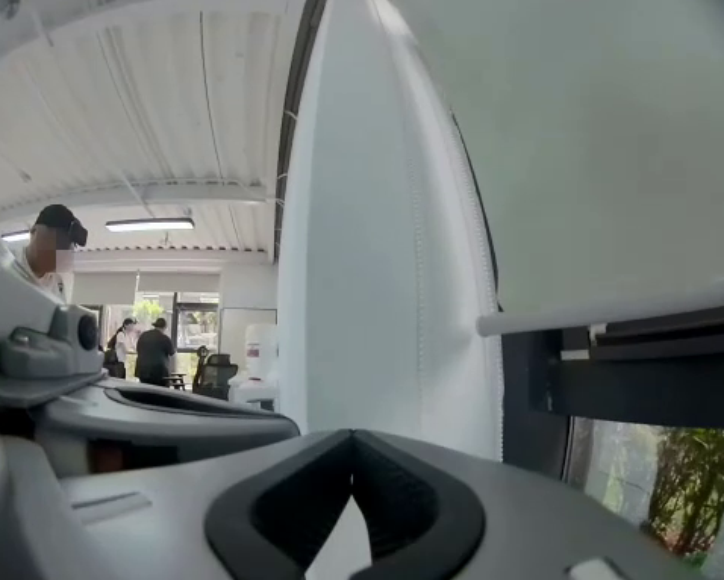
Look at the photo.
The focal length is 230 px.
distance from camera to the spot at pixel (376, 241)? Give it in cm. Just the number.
21.2
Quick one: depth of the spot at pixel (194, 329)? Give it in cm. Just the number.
349.9
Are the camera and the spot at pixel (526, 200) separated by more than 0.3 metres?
no
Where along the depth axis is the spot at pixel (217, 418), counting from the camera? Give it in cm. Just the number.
6.4
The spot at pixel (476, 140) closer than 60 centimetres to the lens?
yes
